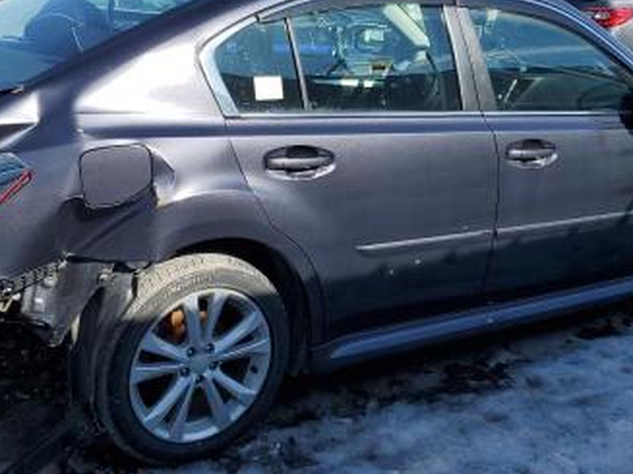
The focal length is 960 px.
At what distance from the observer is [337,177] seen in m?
3.34

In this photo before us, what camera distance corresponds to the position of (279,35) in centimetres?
334

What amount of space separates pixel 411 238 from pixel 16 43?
5.28 feet

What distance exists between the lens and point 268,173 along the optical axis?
10.4ft

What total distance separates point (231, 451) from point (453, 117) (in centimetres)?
150

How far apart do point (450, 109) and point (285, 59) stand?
0.73m

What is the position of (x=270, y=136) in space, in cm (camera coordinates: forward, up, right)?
(320, 34, -16)

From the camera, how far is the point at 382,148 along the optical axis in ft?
11.3

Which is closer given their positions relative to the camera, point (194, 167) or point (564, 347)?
point (194, 167)

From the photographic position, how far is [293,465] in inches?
130

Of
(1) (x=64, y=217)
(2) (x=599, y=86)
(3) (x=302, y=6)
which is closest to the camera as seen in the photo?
(1) (x=64, y=217)

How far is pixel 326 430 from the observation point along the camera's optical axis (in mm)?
3521

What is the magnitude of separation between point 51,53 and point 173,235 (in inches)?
31.6

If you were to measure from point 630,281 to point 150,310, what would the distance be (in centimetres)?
243

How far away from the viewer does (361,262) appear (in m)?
3.47

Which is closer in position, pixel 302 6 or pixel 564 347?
pixel 302 6

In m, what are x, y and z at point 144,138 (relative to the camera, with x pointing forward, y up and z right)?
(2.98, 0.31, -0.54)

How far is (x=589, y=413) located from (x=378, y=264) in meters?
1.04

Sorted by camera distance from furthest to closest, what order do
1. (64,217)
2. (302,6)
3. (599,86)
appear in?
1. (599,86)
2. (302,6)
3. (64,217)

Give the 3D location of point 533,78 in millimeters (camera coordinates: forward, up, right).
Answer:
(4018, 668, 911)

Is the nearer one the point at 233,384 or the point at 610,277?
the point at 233,384

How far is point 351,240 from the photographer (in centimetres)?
342

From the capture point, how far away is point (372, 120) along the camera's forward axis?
11.4ft
